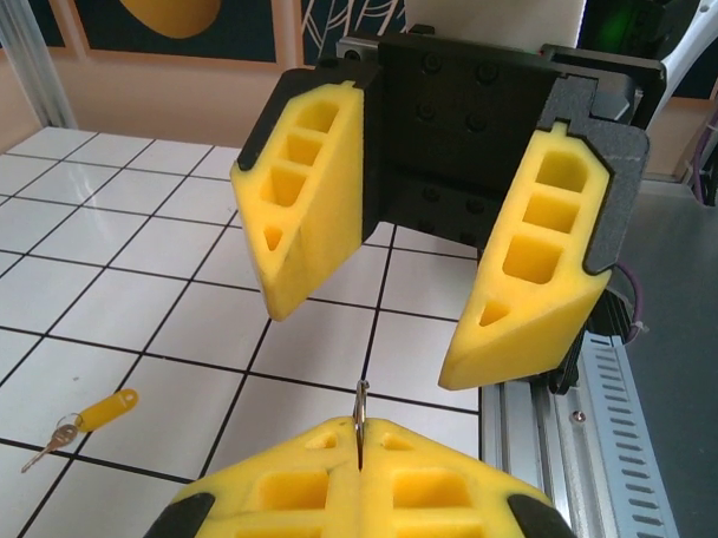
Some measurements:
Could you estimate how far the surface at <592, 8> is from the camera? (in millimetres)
I'd estimate 217 millimetres.
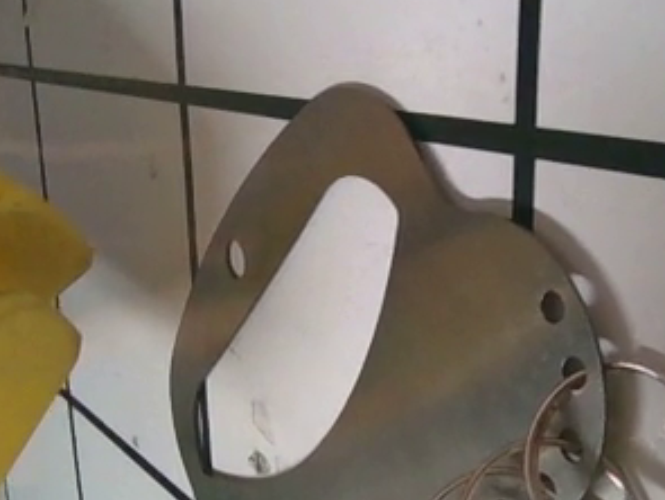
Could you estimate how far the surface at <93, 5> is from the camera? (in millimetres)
I'd estimate 226 millimetres.
